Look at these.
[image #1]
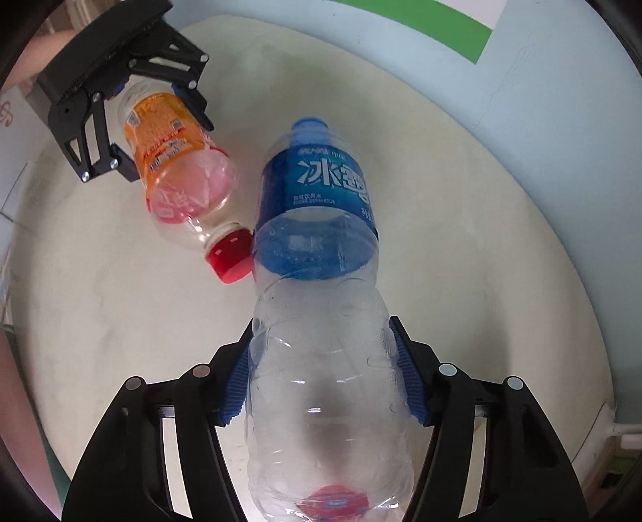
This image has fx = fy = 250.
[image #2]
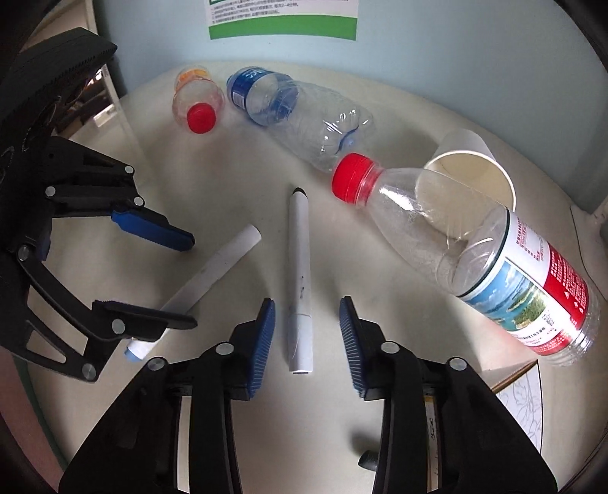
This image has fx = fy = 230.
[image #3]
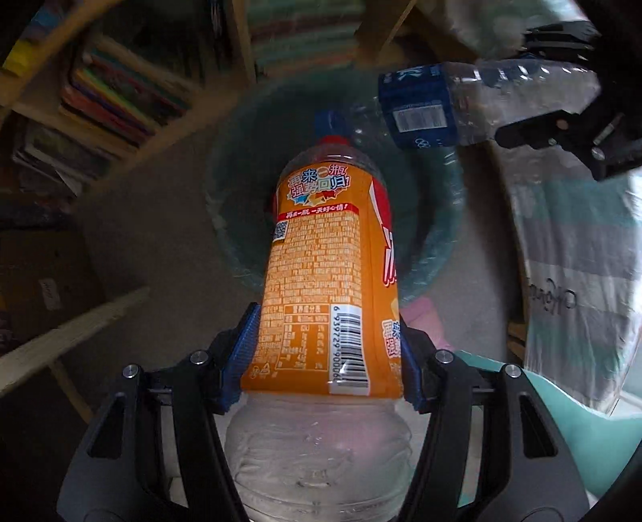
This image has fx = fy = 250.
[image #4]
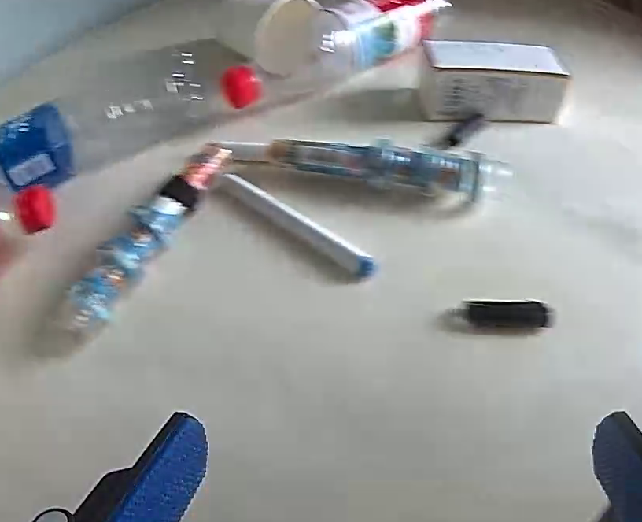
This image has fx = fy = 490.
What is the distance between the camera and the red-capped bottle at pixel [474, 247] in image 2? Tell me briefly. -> Around 0.094 meters.
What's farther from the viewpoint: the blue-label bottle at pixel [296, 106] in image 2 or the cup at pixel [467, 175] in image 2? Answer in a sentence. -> The blue-label bottle is more distant.
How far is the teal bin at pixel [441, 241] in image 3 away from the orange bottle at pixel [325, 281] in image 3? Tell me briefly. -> About 0.190 meters.
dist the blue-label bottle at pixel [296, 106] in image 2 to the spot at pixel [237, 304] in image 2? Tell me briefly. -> Straight line: 0.164 meters.
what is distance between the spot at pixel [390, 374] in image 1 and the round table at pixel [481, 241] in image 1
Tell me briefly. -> Looks like 0.147 meters.
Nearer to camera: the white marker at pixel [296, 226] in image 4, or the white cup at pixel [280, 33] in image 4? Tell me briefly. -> The white marker, I think.
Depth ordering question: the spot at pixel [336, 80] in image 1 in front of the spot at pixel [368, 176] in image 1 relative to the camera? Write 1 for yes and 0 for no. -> 0
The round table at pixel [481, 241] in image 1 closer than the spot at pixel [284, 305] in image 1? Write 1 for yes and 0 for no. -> 0
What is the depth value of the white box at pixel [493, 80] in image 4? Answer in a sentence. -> The white box at pixel [493, 80] in image 4 sits about 0.323 meters away.
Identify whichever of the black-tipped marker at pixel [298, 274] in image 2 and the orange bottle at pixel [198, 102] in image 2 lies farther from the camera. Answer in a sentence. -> The orange bottle is further away.
